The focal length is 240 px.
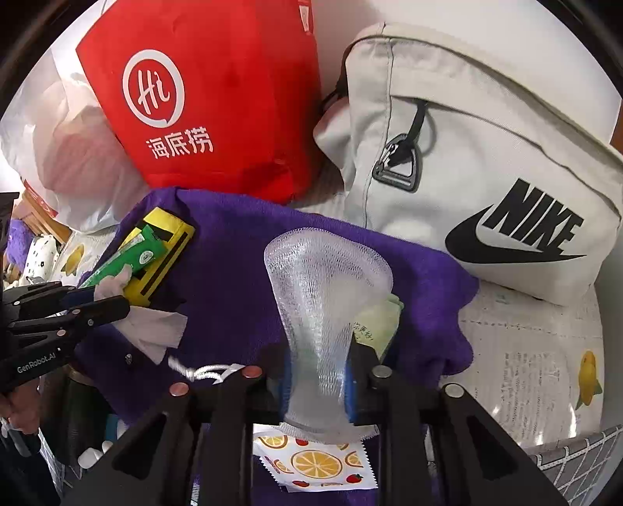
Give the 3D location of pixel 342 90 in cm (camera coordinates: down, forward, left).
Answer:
(-16.8, 18.5, -2.5)

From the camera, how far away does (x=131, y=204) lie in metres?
0.263

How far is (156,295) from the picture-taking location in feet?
0.625

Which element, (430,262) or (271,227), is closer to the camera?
(430,262)

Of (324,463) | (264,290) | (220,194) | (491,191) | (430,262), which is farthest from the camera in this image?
(220,194)

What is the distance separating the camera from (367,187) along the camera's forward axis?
16.5 cm

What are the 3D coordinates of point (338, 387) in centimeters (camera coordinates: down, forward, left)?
(5.5, 9.8, -1.0)

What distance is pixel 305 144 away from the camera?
19.9 centimetres

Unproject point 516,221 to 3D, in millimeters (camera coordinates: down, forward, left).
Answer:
(-30, 119, -136)

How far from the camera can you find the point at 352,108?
0.151 meters

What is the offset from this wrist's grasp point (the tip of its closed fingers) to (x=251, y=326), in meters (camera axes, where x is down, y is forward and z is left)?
(0.010, 0.045, 0.051)

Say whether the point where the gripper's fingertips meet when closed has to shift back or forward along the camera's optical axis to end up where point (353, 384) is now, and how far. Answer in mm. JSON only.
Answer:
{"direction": "back", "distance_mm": 54}

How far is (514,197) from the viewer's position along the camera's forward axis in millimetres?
112

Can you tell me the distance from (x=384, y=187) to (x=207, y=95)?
151 mm

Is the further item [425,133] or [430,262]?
[430,262]

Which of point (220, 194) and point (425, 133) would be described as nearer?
point (425, 133)

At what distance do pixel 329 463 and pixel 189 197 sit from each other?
26.0 cm

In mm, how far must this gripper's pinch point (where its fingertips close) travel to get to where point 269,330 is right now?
57

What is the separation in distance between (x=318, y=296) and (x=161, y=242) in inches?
7.09

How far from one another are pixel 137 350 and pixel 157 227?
124 mm

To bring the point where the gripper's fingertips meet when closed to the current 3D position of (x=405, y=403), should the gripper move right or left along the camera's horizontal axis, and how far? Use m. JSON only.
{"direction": "right", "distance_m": 0.026}

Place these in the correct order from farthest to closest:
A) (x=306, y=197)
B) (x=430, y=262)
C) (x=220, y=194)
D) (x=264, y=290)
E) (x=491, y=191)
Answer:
(x=306, y=197) → (x=220, y=194) → (x=264, y=290) → (x=430, y=262) → (x=491, y=191)

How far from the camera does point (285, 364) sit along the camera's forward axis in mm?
86

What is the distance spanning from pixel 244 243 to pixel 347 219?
0.096 metres

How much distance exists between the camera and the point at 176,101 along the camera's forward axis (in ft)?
0.452

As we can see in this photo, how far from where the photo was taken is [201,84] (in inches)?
4.92

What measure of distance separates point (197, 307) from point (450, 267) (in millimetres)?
203
